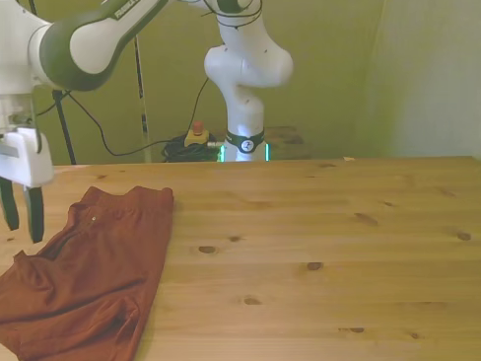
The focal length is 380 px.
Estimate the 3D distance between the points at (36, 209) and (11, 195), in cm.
9.6
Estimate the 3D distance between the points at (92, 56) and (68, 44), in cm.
3.3
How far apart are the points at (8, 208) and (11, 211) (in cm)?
0.7
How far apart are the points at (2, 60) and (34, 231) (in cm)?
25.0
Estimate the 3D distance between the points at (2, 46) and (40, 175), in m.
0.179
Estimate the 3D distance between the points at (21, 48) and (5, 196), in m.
0.242
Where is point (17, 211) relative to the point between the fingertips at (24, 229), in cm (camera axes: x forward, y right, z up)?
2.7, -2.4, 2.8
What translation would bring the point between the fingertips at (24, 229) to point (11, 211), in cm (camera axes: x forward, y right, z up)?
2.0, -3.0, 2.8
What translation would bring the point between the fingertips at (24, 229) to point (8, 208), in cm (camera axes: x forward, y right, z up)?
1.5, -3.3, 3.3
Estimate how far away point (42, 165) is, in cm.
52.8
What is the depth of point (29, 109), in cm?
56.0
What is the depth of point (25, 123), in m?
0.525
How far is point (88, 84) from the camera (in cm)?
53.1
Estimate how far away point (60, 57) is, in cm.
50.0
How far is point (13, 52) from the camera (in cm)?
52.6
